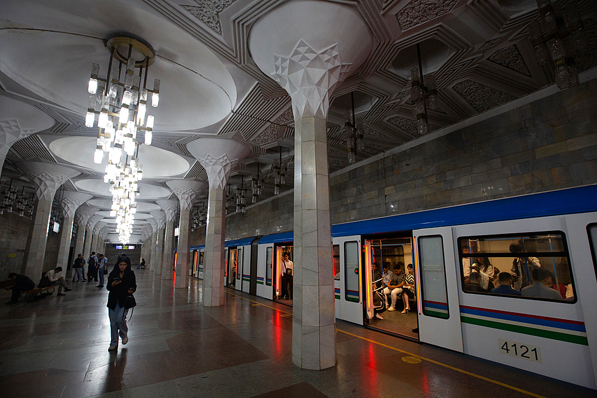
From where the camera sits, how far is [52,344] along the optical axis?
17.8 ft

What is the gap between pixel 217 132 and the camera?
30.4 feet

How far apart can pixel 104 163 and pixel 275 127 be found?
34.0 ft

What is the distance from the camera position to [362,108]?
25.4 ft

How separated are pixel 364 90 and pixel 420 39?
1708mm

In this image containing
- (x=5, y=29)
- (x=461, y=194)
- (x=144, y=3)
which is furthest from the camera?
(x=461, y=194)

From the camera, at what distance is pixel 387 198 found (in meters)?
10.0

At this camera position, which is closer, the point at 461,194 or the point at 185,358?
the point at 185,358

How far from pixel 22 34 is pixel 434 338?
34.0 feet

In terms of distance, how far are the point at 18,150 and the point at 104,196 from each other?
10.7 metres

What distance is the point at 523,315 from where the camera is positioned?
13.9ft

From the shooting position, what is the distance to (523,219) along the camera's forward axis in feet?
14.5

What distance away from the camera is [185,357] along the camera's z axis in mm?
4879

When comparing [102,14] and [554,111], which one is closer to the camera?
[102,14]

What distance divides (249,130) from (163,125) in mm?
2835

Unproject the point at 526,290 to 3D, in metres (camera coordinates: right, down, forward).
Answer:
(3.56, 1.43, 4.32)

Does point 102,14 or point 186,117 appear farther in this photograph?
point 186,117

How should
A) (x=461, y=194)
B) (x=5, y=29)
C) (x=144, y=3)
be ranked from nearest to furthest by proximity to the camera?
1. (x=144, y=3)
2. (x=5, y=29)
3. (x=461, y=194)

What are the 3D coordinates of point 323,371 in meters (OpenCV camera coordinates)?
(0.40, 2.77, 4.44)

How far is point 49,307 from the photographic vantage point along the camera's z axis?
9336 mm

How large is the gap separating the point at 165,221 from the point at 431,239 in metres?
26.2

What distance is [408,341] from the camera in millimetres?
5965

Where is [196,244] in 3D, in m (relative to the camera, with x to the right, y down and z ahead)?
(-10.76, 4.77, 29.06)
